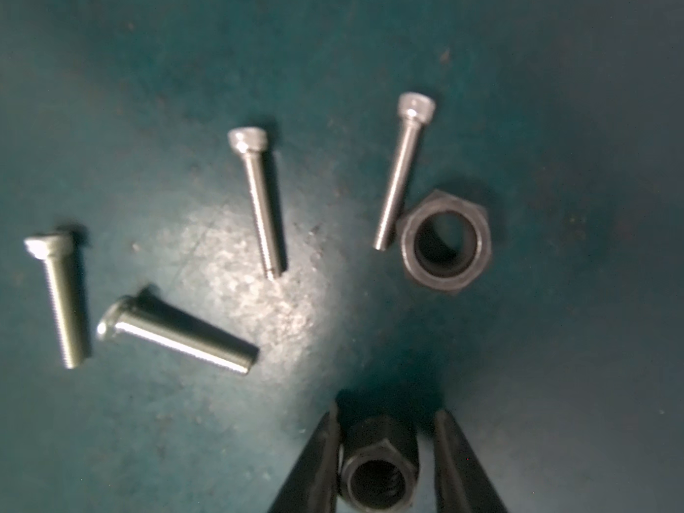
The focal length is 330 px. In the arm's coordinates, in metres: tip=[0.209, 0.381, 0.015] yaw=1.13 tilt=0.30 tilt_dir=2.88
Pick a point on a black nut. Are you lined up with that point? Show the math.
Black nut: pixel (378, 469)
Going straight down, the gripper lands at: (377, 432)
Offset right in the picture: about 0.000 m
Offset up in the picture: about -0.008 m
Picture right, in the arm's axes = (cos(yaw), sin(yaw)) = (cos(1.13), sin(1.13)) = (0.427, 0.904)
Picture up, in the arm's axes = (-sin(yaw), cos(yaw)) = (-0.904, 0.427)
Move = offset right * picture right + offset up * picture up = 0.000 * (0.427, 0.904) + (-0.008) * (-0.904, 0.427) = (0.007, -0.003) m
New position = tip + move = (0.209, 0.381) + (0.007, -0.003) = (0.216, 0.378) m
Distance to move = sqrt(0.007^2 + (-0.003)^2) = 0.008 m
Lined up (within 0.02 m)? 0.008 < 0.02, so yes
